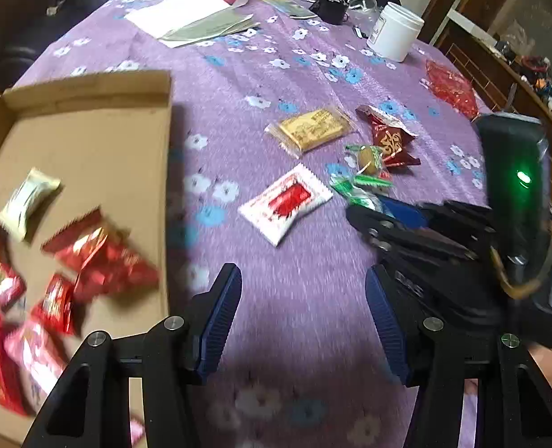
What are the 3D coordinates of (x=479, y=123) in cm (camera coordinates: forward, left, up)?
(8.6, -8.3, 4.0)

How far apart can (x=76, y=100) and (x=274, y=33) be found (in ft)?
1.061

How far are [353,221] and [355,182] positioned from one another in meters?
0.049

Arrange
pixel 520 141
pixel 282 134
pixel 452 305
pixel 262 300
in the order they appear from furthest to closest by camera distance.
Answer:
pixel 282 134 → pixel 262 300 → pixel 452 305 → pixel 520 141

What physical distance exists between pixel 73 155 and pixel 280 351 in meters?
0.225

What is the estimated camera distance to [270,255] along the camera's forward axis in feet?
0.633

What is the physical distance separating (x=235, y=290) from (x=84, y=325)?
0.110m

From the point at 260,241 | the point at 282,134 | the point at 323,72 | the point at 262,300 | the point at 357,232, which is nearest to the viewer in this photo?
the point at 262,300

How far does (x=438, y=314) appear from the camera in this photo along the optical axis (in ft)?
0.380

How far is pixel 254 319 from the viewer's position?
16.7cm

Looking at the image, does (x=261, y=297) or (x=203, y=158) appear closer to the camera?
(x=261, y=297)

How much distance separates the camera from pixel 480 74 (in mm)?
870

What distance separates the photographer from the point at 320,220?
0.713 ft

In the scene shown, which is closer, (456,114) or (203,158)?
(203,158)

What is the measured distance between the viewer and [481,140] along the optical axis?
0.286 ft

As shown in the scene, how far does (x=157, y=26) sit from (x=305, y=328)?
441 mm

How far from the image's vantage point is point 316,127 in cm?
25.8

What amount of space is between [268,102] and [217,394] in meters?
0.266

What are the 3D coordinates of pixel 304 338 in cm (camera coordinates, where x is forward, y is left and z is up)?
(16.8, -1.7, -7.4)

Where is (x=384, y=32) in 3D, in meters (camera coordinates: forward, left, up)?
(0.396, -0.195, 0.359)

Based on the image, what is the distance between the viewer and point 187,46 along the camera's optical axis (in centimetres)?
30.1

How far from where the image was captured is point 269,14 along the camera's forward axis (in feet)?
1.333

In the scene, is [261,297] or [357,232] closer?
[261,297]
